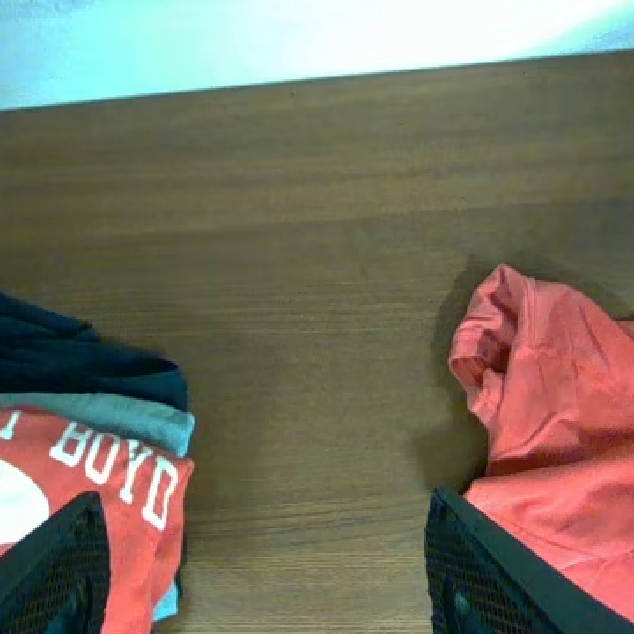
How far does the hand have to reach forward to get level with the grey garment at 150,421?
26.8 centimeters
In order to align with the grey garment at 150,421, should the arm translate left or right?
left
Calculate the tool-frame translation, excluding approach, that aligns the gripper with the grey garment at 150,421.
left 8.7 centimeters / down 17.8 centimeters
